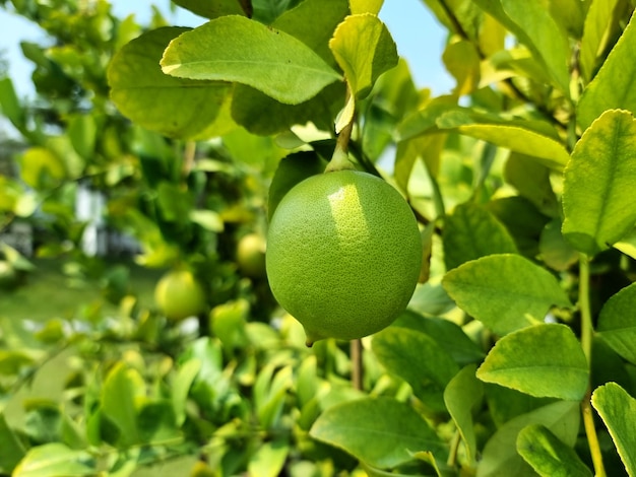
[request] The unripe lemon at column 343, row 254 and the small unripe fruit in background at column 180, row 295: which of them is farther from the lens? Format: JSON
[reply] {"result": "small unripe fruit in background"}
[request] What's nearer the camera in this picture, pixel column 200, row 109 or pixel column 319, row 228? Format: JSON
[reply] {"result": "pixel column 319, row 228"}
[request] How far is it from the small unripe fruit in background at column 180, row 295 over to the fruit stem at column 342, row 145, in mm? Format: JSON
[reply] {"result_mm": 548}
